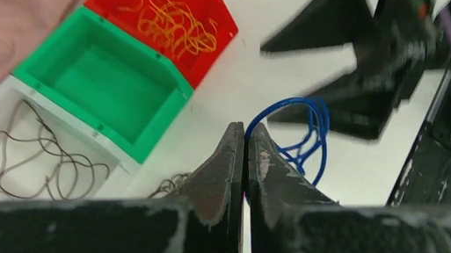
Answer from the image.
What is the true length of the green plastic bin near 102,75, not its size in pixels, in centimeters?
Estimated 18.1 centimeters.
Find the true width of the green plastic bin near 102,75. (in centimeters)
11.8 centimeters
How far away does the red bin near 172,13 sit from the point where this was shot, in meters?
Estimated at 0.557 meters.
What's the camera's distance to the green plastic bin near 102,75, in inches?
That's 21.1 inches.
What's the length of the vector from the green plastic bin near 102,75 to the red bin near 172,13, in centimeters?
It comes to 13.3 centimeters.
